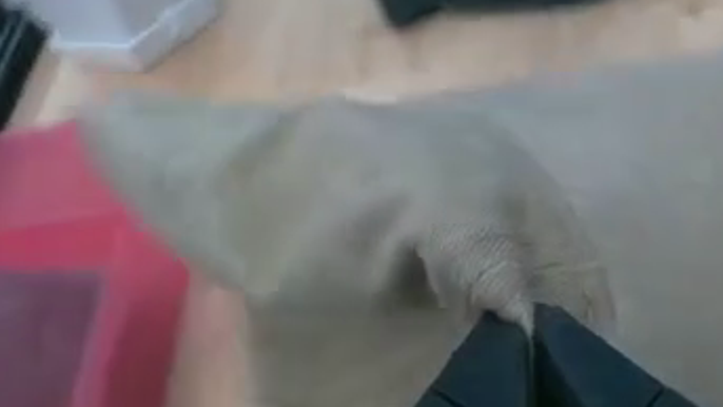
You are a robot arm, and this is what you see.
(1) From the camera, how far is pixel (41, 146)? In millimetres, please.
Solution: 383 millimetres
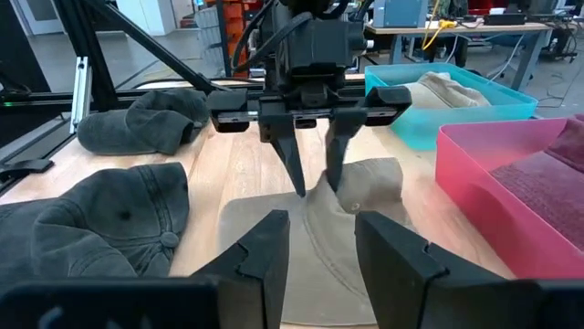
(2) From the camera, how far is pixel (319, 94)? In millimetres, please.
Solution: 256 millimetres
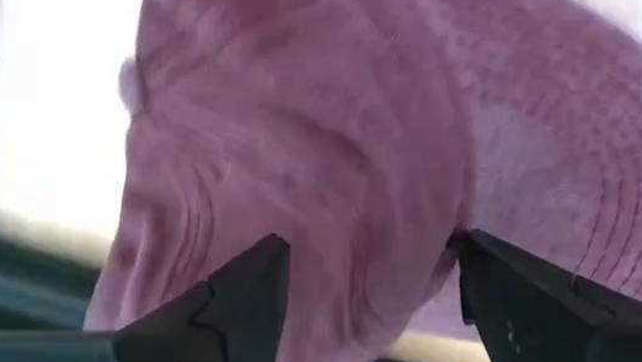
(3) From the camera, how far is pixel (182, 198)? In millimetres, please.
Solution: 124 millimetres
